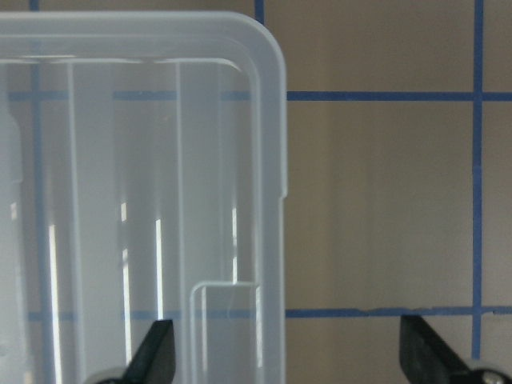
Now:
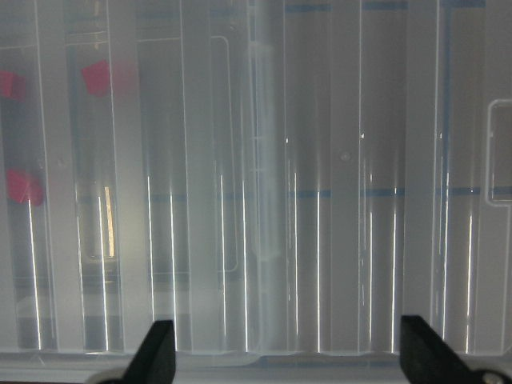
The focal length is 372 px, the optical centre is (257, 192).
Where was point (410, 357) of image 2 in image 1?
on the gripper
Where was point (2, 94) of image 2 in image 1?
out of view
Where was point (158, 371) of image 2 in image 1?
on the gripper
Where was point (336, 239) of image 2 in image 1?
out of view
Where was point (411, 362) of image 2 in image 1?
on the gripper
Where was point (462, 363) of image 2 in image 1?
on the gripper
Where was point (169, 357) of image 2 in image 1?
on the gripper
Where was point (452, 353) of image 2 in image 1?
on the gripper
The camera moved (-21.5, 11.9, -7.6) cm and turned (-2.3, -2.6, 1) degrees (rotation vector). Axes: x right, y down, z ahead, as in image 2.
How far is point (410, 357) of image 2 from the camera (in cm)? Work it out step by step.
Match in image 1: it moves with the camera, so can't triangulate
Estimated depth ≈ 13.5 cm
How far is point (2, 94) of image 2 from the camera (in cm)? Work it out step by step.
Match in image 1: out of view, so can't triangulate
Estimated depth ≈ 33.3 cm
